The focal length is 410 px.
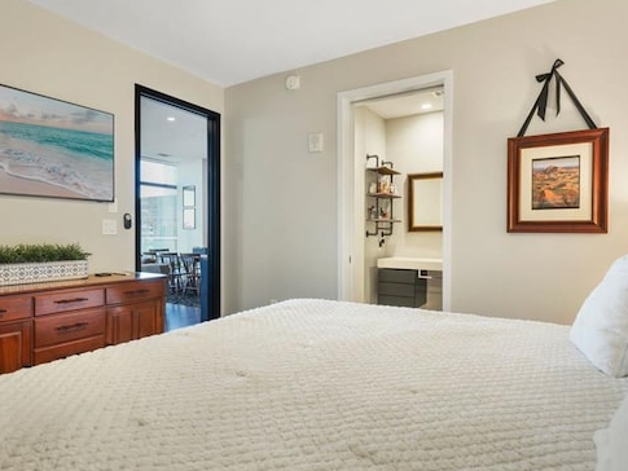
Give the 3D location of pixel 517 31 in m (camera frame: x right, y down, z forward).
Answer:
(1.37, -1.38, 2.80)

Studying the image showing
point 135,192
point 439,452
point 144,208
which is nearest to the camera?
point 439,452

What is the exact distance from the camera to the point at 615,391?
1029mm

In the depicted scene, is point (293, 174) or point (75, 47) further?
point (293, 174)

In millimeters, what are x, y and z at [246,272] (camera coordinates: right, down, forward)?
(-681, 368, 4036)

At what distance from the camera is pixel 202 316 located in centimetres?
436

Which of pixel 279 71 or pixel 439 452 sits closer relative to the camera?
pixel 439 452

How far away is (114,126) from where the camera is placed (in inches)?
121

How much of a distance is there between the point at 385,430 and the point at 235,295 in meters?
3.43

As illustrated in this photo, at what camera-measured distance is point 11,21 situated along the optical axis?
246 cm

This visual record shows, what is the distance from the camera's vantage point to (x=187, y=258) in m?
6.86

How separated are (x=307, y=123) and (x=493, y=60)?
155cm

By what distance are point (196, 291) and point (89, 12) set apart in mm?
4923

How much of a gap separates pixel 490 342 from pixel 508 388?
0.49m

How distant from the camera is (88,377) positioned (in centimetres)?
106

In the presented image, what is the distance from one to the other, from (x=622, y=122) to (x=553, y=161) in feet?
1.32

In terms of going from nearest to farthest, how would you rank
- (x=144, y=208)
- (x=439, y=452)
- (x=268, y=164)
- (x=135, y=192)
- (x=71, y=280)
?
(x=439, y=452) → (x=71, y=280) → (x=135, y=192) → (x=268, y=164) → (x=144, y=208)

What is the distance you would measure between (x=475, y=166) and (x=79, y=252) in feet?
9.25

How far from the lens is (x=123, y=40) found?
3.11m

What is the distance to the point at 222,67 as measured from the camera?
3676 millimetres

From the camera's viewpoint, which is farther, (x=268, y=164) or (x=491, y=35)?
(x=268, y=164)

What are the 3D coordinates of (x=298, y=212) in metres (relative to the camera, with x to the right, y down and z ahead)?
(-0.15, -0.21, 3.72)

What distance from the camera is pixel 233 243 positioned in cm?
411
